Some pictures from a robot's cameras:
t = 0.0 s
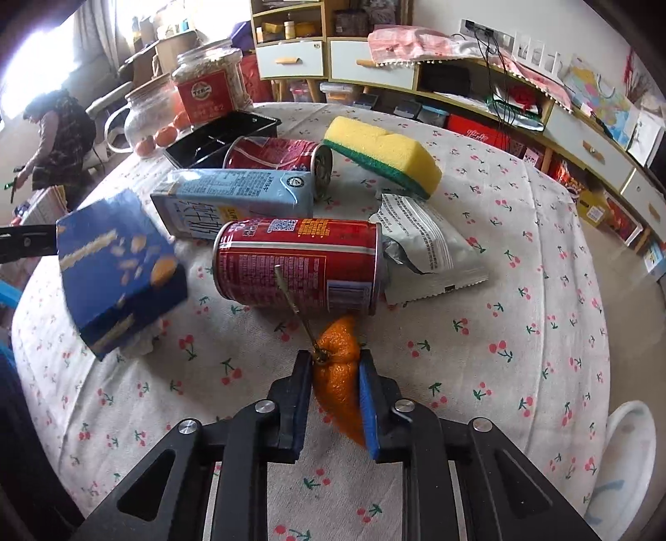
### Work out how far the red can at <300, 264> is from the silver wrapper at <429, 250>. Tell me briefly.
About 8.1 cm, straight-line.

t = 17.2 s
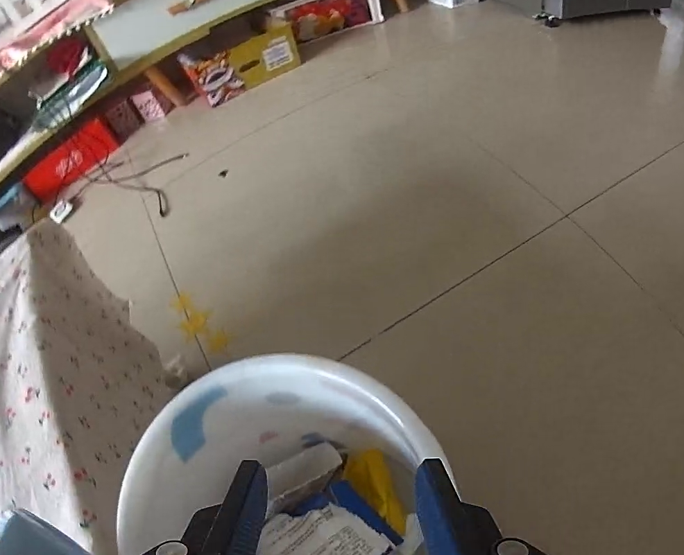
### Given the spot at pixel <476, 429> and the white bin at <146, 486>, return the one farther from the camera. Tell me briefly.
The farther one is the spot at pixel <476, 429>.

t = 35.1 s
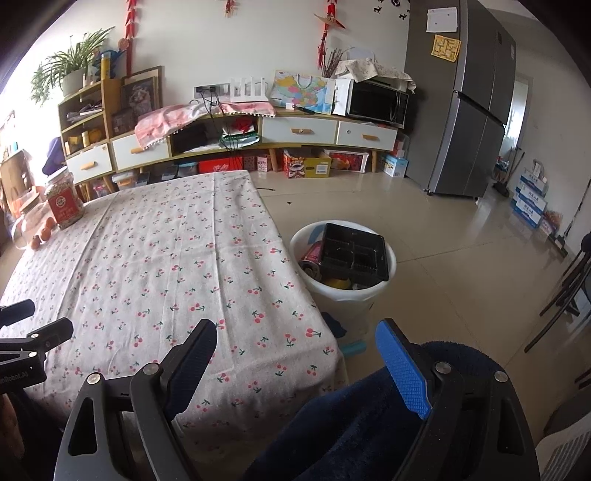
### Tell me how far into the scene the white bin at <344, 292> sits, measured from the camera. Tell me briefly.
Looks like 31.6 cm.

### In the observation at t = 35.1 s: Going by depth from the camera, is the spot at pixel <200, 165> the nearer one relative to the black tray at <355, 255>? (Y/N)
N.

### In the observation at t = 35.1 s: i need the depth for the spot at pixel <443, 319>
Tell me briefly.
Its depth is about 64.8 cm.

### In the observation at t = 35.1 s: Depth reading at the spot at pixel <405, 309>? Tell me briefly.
Its depth is about 67.6 cm.

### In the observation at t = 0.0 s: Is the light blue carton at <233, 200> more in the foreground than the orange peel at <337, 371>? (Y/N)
N.

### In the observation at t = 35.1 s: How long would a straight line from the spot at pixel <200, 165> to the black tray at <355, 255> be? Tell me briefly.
About 124.1 cm apart.

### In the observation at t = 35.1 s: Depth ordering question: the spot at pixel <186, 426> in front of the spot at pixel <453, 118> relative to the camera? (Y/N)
Y.

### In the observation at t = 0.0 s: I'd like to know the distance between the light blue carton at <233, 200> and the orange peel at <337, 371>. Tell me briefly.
Best guess: 11.5 cm.

